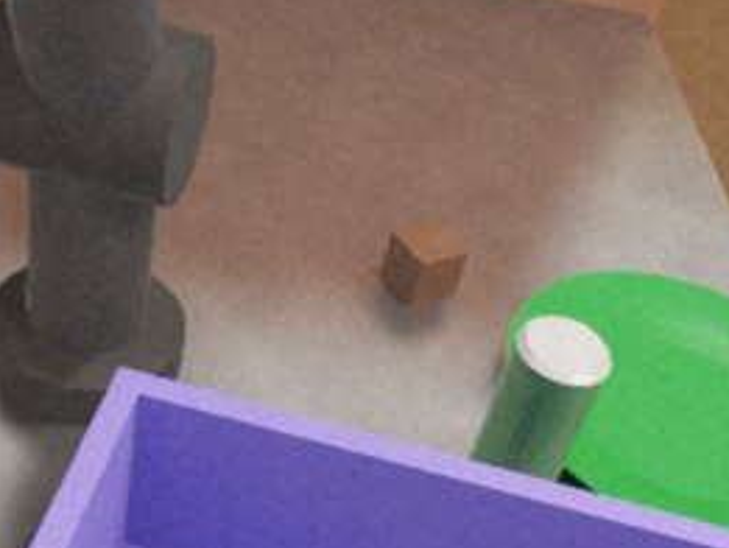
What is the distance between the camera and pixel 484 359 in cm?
79.9

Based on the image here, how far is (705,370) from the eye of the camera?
32.76 inches

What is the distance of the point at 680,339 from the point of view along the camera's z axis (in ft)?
2.79

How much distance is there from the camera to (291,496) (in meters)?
0.57

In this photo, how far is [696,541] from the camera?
0.54 meters

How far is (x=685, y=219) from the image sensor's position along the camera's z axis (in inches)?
39.09

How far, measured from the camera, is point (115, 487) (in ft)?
1.79

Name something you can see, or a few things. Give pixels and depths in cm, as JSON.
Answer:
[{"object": "block", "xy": [423, 264], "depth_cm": 80.1}, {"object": "can", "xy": [543, 398], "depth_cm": 60.7}, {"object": "plate", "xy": [713, 412], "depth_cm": 79.8}]

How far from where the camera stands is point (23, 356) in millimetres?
664
